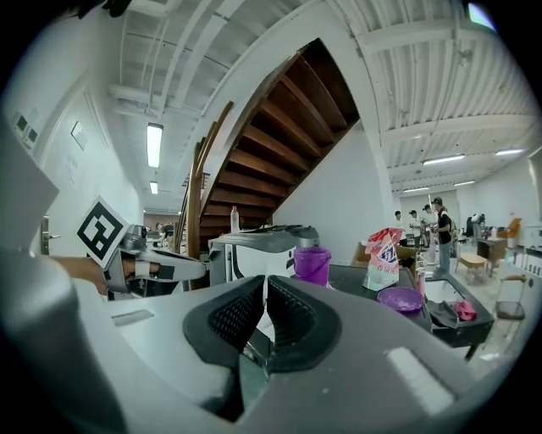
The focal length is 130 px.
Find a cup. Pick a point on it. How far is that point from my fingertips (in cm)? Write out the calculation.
Where the fingertips would meet: pixel (261, 273), depth: about 10.7 cm
Cup: pixel (311, 263), depth: about 47.1 cm
Forward = object depth - fingertip depth = 47.1 - 10.7 = 36.4 cm
Right of the fingertips: about 17.2 cm
Down from the fingertips: about 14.2 cm
Total distance = sqrt(forward^2 + right^2 + down^2) = sqrt(36.4^2 + 17.2^2 + 14.2^2) = 42.7 cm
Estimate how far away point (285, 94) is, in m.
0.87
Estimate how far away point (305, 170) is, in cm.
178.5
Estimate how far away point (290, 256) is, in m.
0.89
